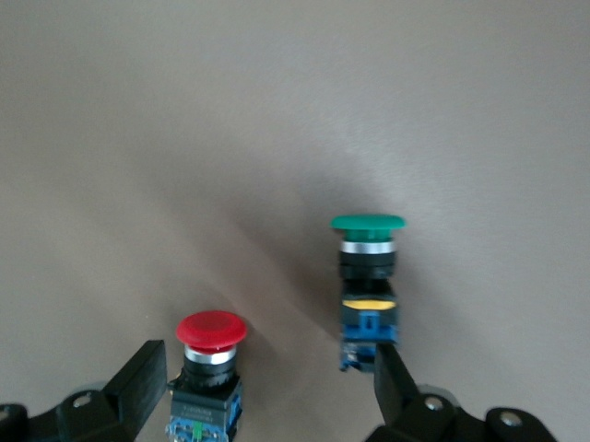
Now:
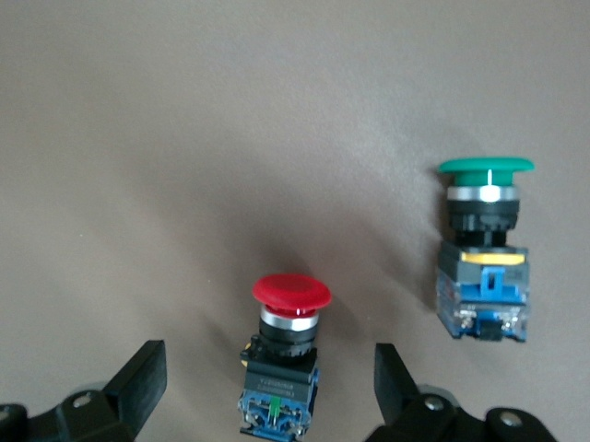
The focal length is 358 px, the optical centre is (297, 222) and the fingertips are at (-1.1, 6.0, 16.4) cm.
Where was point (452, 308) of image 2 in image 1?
[340, 343]
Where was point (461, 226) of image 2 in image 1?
[346, 275]
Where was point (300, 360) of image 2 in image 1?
[217, 389]
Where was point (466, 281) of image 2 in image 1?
[348, 322]
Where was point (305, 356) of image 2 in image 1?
[223, 385]
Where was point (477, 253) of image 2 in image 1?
[356, 299]
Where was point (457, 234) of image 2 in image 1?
[344, 281]
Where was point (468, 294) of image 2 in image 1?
[351, 333]
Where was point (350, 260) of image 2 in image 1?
[266, 296]
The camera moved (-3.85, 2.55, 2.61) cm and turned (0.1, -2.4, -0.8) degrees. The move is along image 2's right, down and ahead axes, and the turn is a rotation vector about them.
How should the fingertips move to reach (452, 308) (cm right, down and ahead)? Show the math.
In image 1: (340, 343)
Lens distortion: small
Corrected for the turn = (340, 343) rotated by (-0.1, 2.4, 0.8) degrees = (354, 345)
Parallax in x = 354 - 452 = -98 px
Pixels from centre = 354 - 297 = 57 px
Depth = (focal length * move right - pixels from centre * move ahead) / parallax = (358 * (-3.85) - 57 * 2.61) / (-98) = (-1378.3 - 148.77) / (-98) = -1527.07 / (-98) = 15.6 cm
Right of the camera = (x - centre x) * depth / focal length = (452 - 297) * 15.6 / 358 = 6.8 cm
Down from the camera = (y - centre y) * depth / focal length = (308 - 222) * 15.6 / 358 = 3.7 cm
From the fingertips = (right, down, depth) - fingertips = (6.8, 3.7, 15.6) - (-1.1, 6.0, 16.4) = (7.9, -2.3, -0.8) cm
Would the fingertips close on that exact spot? no
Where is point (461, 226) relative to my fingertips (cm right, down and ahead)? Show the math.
In image 1: (346, 275)
Lens distortion: small
Corrected for the turn = (346, 275) rotated by (-0.1, 2.4, 0.8) degrees = (361, 277)
Parallax in x = 361 - 461 = -100 px
Pixels from centre = 361 - 297 = 64 px
Depth = (focal length * move right - pixels from centre * move ahead) / parallax = (358 * (-3.85) - 64 * 2.61) / (-100) = (-1378.3 - 167.04) / (-100) = -1545.34 / (-100) = 15.5 cm
Right of the camera = (x - centre x) * depth / focal length = (461 - 297) * 15.5 / 358 = 7.1 cm
Down from the camera = (y - centre y) * depth / focal length = (226 - 222) * 15.5 / 358 = 0.2 cm
From the fingertips = (right, down, depth) - fingertips = (7.1, 0.2, 15.5) - (-1.1, 6.0, 16.4) = (8.2, -5.8, -0.9) cm
Would the fingertips close on that exact spot? no
